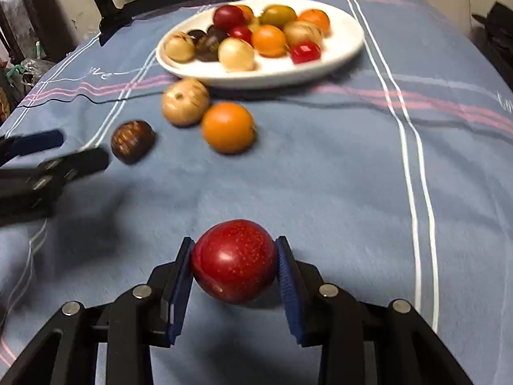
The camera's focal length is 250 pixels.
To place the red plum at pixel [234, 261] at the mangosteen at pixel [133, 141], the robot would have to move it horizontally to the left in the image.
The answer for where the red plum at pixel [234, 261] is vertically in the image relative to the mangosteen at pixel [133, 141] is down.
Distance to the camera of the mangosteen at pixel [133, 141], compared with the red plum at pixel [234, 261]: farther.
